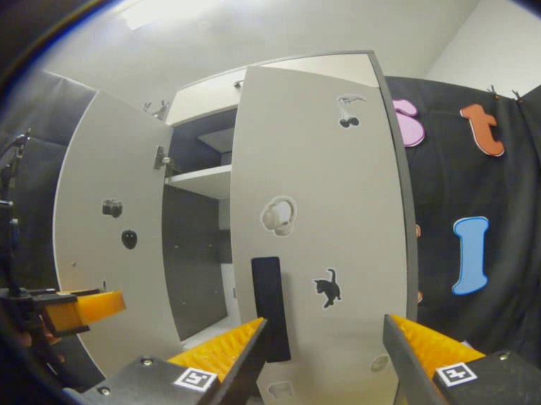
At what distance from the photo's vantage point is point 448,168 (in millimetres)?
591

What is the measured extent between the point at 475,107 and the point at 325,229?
0.938 metres

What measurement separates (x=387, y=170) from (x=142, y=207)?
1.496ft

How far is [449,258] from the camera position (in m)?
0.547

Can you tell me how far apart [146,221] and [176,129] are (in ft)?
0.881

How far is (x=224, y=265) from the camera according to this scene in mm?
687

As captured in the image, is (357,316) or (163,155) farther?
(163,155)

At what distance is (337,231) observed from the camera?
10.85 inches

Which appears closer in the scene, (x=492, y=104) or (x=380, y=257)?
(x=380, y=257)

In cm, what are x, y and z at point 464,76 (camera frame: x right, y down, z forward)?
(120.8, -106.3, 89.8)

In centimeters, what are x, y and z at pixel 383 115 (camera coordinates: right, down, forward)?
(18.1, -17.7, 32.9)

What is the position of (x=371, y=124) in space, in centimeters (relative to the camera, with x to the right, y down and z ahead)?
(15.2, -14.5, 31.8)

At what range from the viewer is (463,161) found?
22.50 inches

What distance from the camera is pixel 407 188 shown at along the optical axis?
0.303 m

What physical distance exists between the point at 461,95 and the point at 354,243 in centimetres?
93.6

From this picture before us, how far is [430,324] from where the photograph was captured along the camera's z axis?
52.4 centimetres

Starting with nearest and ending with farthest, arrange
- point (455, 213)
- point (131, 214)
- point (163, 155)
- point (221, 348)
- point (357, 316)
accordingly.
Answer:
1. point (221, 348)
2. point (357, 316)
3. point (131, 214)
4. point (163, 155)
5. point (455, 213)

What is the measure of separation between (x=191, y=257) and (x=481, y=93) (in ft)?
4.291

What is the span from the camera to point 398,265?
0.275m

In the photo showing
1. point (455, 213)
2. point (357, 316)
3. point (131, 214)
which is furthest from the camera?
point (455, 213)

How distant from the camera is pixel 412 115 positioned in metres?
0.663

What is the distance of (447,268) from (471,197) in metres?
0.294
